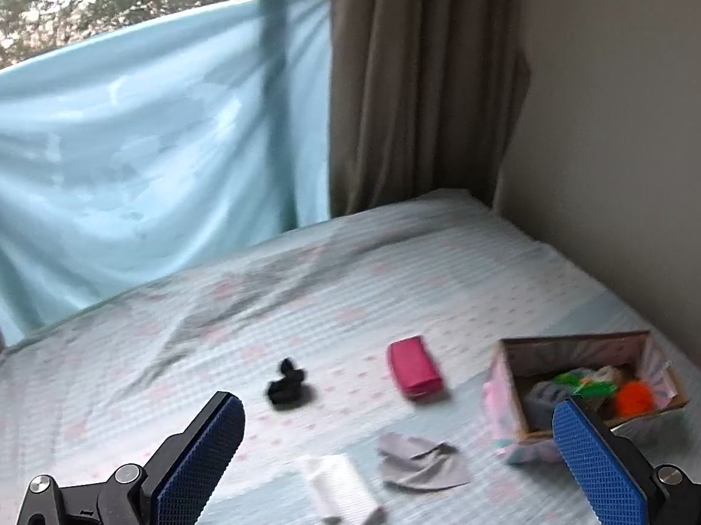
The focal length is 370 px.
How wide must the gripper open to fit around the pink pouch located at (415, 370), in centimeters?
6.7
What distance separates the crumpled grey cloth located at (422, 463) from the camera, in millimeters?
493
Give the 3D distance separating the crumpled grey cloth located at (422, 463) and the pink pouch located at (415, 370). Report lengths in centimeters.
15.1
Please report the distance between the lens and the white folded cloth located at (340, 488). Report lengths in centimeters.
45.4
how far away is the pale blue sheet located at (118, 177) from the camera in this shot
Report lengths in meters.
0.694
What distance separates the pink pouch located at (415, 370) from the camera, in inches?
22.8
